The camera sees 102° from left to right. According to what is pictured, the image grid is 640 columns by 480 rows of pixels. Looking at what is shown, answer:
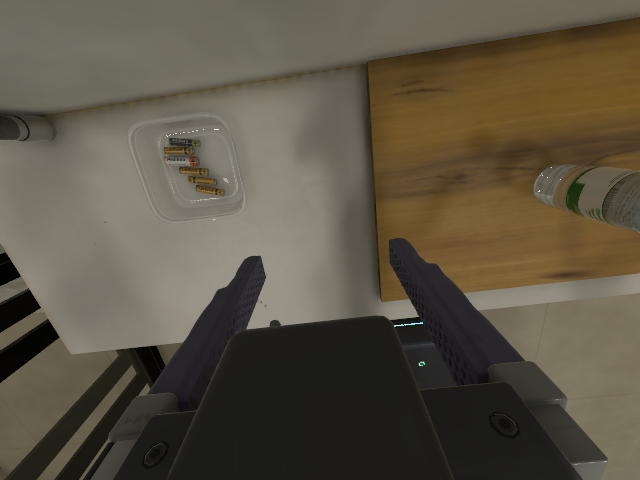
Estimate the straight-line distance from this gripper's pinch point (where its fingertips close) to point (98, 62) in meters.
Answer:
0.260

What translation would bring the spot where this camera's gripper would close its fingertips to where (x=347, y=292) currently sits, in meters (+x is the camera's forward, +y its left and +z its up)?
(0.329, -0.049, -0.088)

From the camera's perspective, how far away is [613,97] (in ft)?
1.179

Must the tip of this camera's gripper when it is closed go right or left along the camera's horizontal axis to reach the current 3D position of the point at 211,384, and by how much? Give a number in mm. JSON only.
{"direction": "left", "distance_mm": 20}

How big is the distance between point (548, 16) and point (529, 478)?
41.6 centimetres

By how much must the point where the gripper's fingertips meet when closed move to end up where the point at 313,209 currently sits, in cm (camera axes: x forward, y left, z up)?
(27.0, 1.5, 6.3)

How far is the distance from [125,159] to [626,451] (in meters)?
2.412

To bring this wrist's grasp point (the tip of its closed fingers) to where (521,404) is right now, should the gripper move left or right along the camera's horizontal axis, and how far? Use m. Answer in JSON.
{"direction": "right", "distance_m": 0.036}

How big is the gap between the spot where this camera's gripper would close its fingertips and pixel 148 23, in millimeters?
195

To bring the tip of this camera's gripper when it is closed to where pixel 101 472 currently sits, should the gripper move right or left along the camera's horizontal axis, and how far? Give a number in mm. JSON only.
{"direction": "left", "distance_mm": 52}

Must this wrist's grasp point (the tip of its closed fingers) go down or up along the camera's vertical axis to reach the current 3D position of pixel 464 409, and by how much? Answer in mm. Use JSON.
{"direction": "down", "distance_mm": 21}

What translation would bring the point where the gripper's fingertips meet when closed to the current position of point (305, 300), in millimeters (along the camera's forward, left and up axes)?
(336, 32, -105)

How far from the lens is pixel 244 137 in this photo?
1.301 feet

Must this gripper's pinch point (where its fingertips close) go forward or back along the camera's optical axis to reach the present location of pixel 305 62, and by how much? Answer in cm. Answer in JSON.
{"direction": "forward", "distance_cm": 14.5}

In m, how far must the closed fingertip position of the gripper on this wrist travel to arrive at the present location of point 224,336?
0.082

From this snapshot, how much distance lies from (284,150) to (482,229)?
34.6cm

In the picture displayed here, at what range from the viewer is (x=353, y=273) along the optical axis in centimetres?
48.2

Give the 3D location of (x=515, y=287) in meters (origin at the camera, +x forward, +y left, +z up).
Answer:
(0.493, -0.369, -0.090)

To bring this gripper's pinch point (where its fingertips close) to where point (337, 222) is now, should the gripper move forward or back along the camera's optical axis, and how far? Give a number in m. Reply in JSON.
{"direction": "forward", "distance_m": 0.278}

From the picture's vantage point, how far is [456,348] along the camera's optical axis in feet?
0.269
